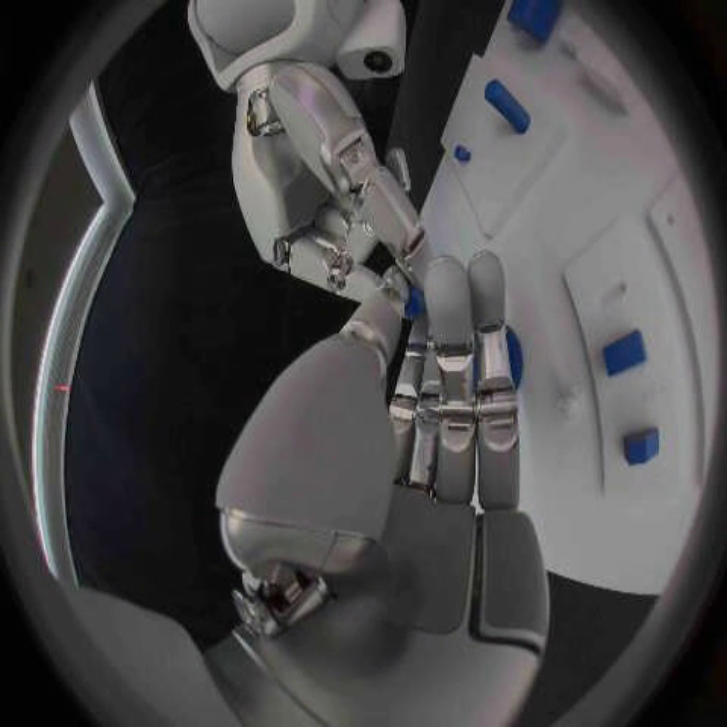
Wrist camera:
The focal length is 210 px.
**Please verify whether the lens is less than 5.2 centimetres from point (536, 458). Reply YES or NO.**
NO.

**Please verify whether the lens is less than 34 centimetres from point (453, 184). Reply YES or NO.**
YES.

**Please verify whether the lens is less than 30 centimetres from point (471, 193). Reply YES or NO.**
YES.

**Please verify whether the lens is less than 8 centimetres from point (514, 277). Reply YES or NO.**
NO.

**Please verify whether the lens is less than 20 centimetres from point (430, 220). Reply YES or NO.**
NO.

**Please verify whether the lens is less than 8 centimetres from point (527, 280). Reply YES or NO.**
NO.

